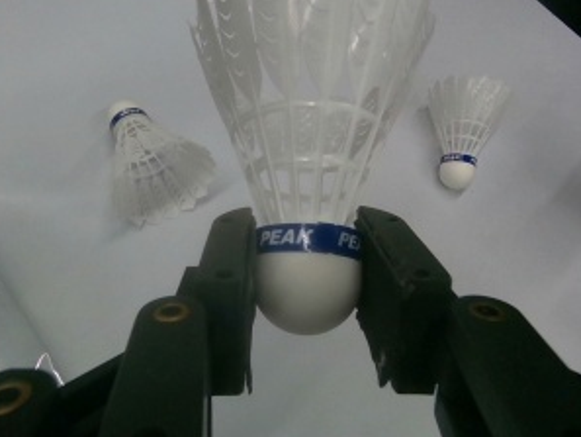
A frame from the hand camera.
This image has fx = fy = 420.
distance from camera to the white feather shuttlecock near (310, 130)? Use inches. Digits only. 3
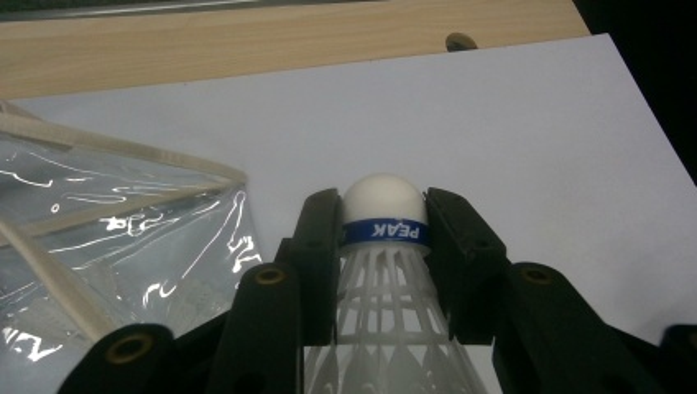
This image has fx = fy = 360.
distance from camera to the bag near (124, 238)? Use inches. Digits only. 11
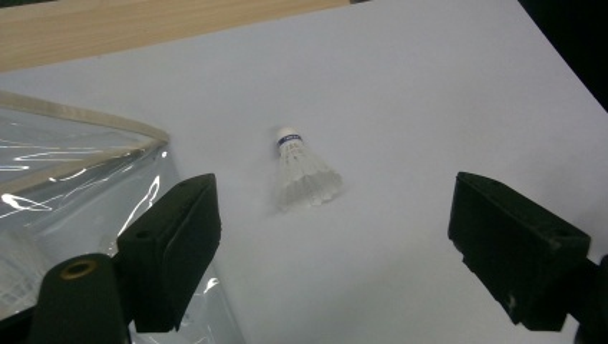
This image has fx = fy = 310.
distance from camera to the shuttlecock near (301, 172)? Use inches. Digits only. 12
